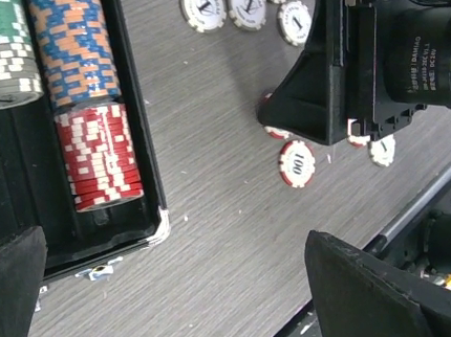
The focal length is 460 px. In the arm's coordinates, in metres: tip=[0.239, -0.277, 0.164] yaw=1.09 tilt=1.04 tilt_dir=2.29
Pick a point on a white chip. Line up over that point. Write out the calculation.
White chip: pixel (297, 156)
Spot straight below the gripper: (47, 224)
Gap right in the image ≈ 0.207 m
Gap up in the image ≈ 0.054 m
Image right, in the arm's axes = (cos(yaw), sin(yaw)) = (cos(1.09), sin(1.09)) = (0.462, 0.887)
Image up, in the arm's axes = (-sin(yaw), cos(yaw)) = (-0.887, 0.462)
Move = gap right × image right + gap up × image up = 0.207 × (0.462, 0.887) + 0.054 × (-0.887, 0.462) = (0.048, 0.209) m
New position = tip + move = (0.239, -0.277) + (0.048, 0.209) = (0.287, -0.068) m
Distance to move = √(0.048² + 0.209²) = 0.214 m
Already lined up (within 0.02 m)? 0.214 ≥ 0.02, so no
